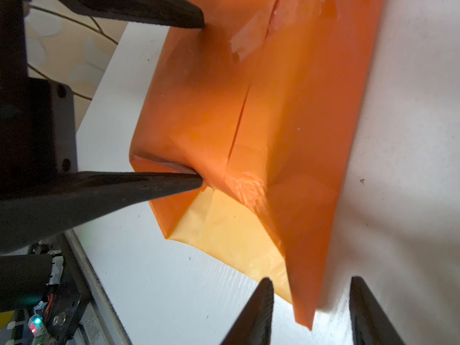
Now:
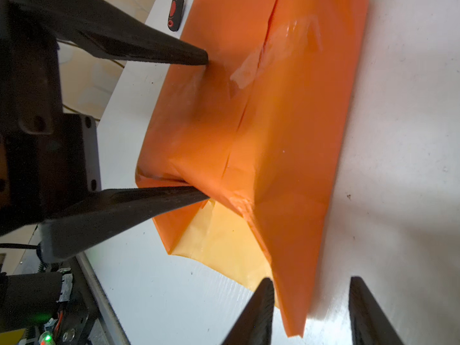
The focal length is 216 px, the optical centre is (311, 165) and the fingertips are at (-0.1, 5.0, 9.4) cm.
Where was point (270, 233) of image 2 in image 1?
[281, 218]
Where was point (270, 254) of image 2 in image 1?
[281, 238]
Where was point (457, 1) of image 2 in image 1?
out of view
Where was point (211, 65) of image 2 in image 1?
[209, 27]
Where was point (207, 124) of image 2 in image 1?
[209, 95]
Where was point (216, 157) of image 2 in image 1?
[221, 133]
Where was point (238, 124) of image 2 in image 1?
[245, 95]
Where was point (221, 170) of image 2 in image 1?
[228, 148]
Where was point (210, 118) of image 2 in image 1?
[212, 89]
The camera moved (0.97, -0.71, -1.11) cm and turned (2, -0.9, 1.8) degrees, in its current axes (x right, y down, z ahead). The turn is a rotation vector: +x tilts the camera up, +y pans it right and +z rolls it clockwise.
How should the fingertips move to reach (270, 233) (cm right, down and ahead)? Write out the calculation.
Match in image 1: (281, 218)
Lens distortion: small
Corrected for the turn = (281, 218) rotated by (-2, 0.9, -1.8) degrees = (286, 227)
Parallax in x = 286 - 270 = 16 px
Pixels from centre = 286 - 311 = -25 px
Depth = (focal length * move right - pixels from centre * move ahead) / parallax = (216 * 0.97 - (-25) * (-1.11)) / 16 = (209.52 - 27.75) / 16 = 181.77 / 16 = 11.4 cm
Right of the camera: about -2.2 cm
Down from the camera: about 3.4 cm
From the fingertips = (right, down, depth) - fingertips = (-2.2, 3.4, 11.4) - (-0.1, 5.0, 9.4) = (-2.1, -1.6, 2.0) cm
Would the fingertips close on that exact spot? no
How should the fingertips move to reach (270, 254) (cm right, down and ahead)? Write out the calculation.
Match in image 1: (281, 238)
Lens distortion: small
Corrected for the turn = (281, 238) rotated by (-2, 0.9, -1.8) degrees = (287, 247)
Parallax in x = 287 - 270 = 17 px
Pixels from centre = 287 - 311 = -24 px
Depth = (focal length * move right - pixels from centre * move ahead) / parallax = (216 * 0.97 - (-24) * (-1.11)) / 17 = (209.52 - 26.64) / 17 = 182.88 / 17 = 10.8 cm
Right of the camera: about -2.0 cm
Down from the camera: about 4.1 cm
From the fingertips = (right, down, depth) - fingertips = (-2.0, 4.1, 10.8) - (-0.1, 5.0, 9.4) = (-1.9, -0.9, 1.4) cm
Would the fingertips close on that exact spot? no
